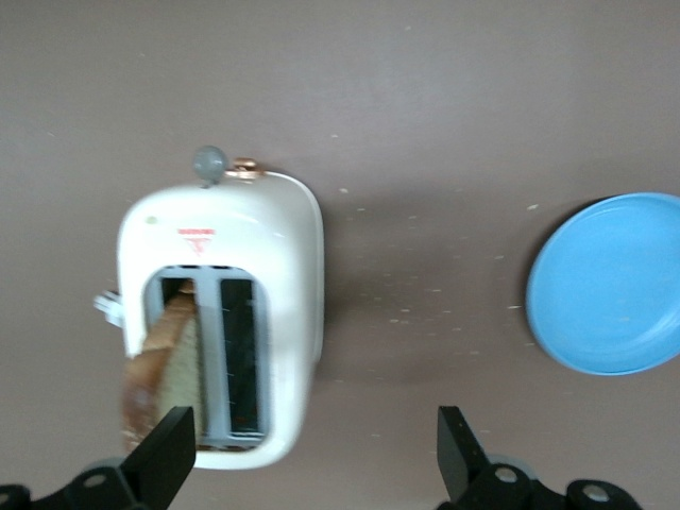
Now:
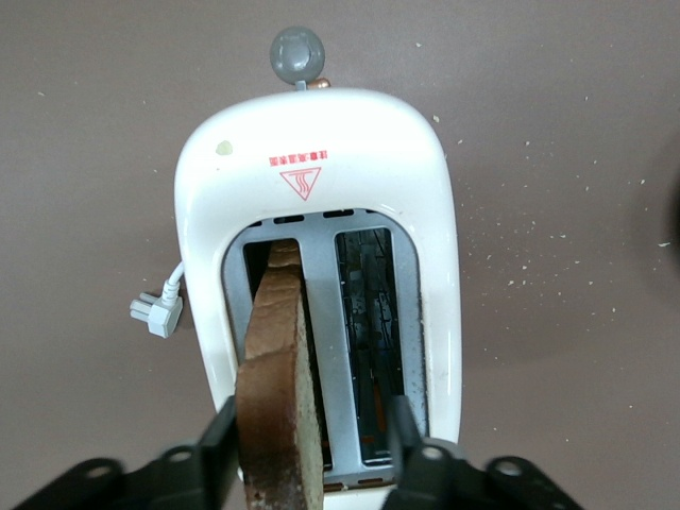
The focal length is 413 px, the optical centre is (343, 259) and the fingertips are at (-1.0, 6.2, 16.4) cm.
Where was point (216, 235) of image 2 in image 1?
[142, 271]
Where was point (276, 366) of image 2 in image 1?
[154, 357]
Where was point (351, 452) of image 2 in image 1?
[220, 425]
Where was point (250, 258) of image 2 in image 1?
[165, 286]
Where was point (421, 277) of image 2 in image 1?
[271, 314]
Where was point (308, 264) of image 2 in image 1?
[201, 295]
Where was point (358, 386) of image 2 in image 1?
[236, 381]
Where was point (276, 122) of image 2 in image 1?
[185, 208]
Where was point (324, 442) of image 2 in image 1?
[204, 416]
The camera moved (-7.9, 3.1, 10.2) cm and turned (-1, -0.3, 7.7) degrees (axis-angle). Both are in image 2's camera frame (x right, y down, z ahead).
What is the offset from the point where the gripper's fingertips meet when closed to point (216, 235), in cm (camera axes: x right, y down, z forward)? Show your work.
Match in image 1: (142, 271)
Lens distortion: small
Without the rotation = (142, 271) rotated by (1, 0.3, -7.7) degrees = (148, 290)
Disparity in x = 148 - 216 = -68 px
Pixels from centre = 148 - 343 = -195 px
Depth = (focal length * move right - pixels from centre * move ahead) / disparity = (413 * (-7.9) - (-195) * 10.2) / (-68) = (-3262.7 - (-1989)) / (-68) = -1273.7 / (-68) = 18.7 cm
Right of the camera = (x - centre x) * depth / focal length = (216 - 343) * 18.7 / 413 = -5.8 cm
Down from the camera = (y - centre y) * depth / focal length = (235 - 259) * 18.7 / 413 = -1.1 cm
From the fingertips = (right, down, depth) - fingertips = (-5.8, -1.1, 18.7) - (-1.0, 6.2, 16.4) = (-4.8, -7.3, 2.3) cm
Between the fingers? no
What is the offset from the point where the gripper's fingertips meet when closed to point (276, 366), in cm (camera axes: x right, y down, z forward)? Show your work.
Match in image 1: (154, 357)
Lens distortion: small
Without the rotation = (154, 357) rotated by (1, 0.3, -7.7) degrees = (172, 373)
Disparity in x = 172 - 276 = -104 px
Pixels from centre = 172 - 343 = -171 px
Depth = (focal length * move right - pixels from centre * move ahead) / disparity = (413 * (-7.9) - (-171) * 10.2) / (-104) = (-3262.7 - (-1744.2)) / (-104) = -1518.5 / (-104) = 14.6 cm
Right of the camera = (x - centre x) * depth / focal length = (276 - 343) * 14.6 / 413 = -2.4 cm
Down from the camera = (y - centre y) * depth / focal length = (366 - 259) * 14.6 / 413 = 3.8 cm
From the fingertips = (right, down, depth) - fingertips = (-2.4, 3.8, 14.6) - (-1.0, 6.2, 16.4) = (-1.4, -2.4, -1.8) cm
Between the fingers? no
